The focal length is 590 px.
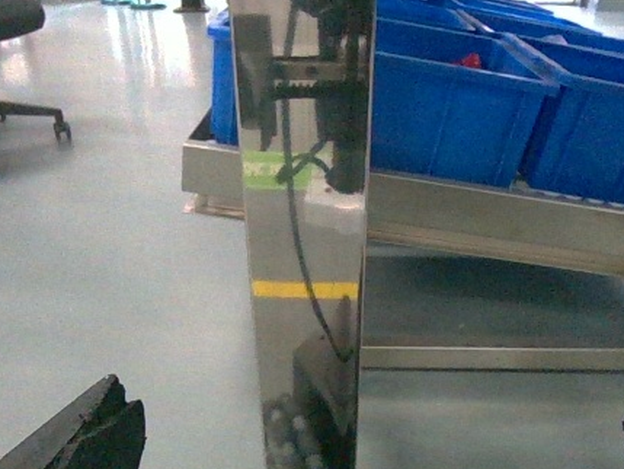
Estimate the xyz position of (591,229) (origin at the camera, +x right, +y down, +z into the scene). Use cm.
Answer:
(40.7, -0.8, 84.3)

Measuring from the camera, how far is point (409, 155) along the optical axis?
84.7 cm

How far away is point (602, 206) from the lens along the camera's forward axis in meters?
0.84

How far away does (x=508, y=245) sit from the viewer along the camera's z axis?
2.821 feet

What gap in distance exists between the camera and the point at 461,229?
33.47 inches

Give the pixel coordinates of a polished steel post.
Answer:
[301,270]

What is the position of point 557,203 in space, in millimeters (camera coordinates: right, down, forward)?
(348, -45, 824)

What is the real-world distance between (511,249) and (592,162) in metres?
0.17

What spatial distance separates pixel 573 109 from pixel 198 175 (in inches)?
20.95

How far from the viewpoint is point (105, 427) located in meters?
0.09

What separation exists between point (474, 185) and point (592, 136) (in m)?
0.19

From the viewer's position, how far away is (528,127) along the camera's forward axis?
32.37 inches

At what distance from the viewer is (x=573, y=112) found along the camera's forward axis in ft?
2.68

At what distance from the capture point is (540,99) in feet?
2.63
